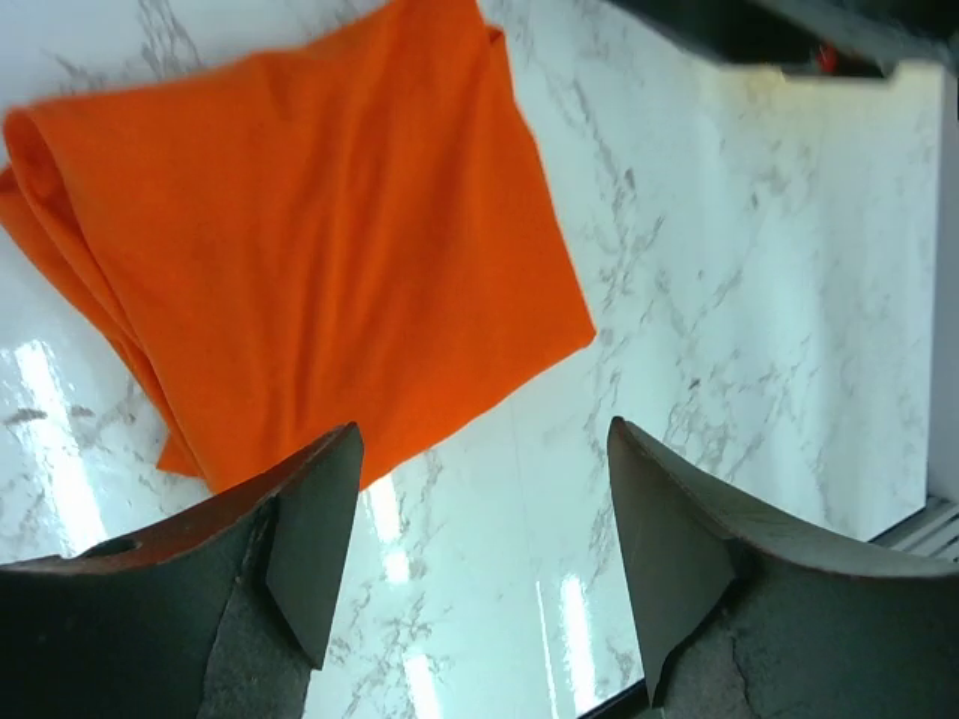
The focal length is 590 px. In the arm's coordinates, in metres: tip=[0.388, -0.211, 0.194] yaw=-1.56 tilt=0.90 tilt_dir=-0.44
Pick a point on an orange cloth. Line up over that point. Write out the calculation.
Orange cloth: pixel (307, 235)
Spot straight below the gripper: (334, 374)
Gap right in the image: about -0.010 m
Gap up in the image: about 0.065 m
Image right, in the arm's axes = (cos(yaw), sin(yaw)) = (cos(-1.56), sin(-1.56)) = (0.011, -1.000)
Image up, in the arm's axes = (-sin(yaw), cos(yaw)) = (1.000, 0.011)
Move = gap right * image right + gap up * image up = -0.010 * (0.011, -1.000) + 0.065 * (1.000, 0.011) = (0.065, 0.011) m
Goal = tip + move = (0.388, -0.211) + (0.065, 0.011) = (0.453, -0.200) m
Distance to move = sqrt(0.065^2 + 0.011^2) = 0.066 m
Lined up before the move (within 0.02 m)? 0.066 >= 0.02, so no
